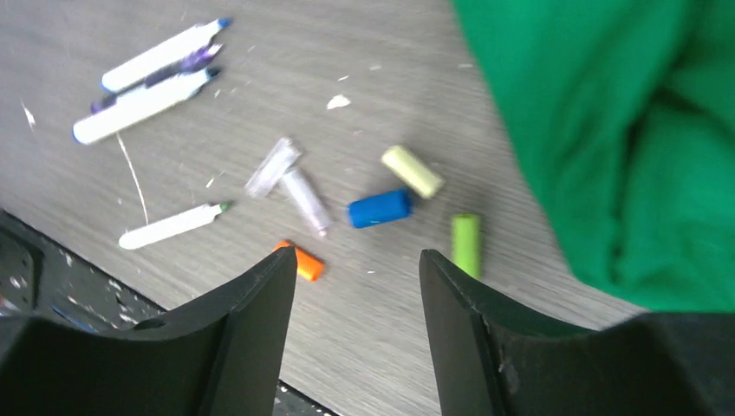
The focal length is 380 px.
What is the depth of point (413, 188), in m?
0.20
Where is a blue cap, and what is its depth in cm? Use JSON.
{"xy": [381, 208], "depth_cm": 19.1}
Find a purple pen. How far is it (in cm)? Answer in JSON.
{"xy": [195, 62], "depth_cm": 22.3}
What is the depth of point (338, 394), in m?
0.24
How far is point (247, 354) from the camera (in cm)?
8.7
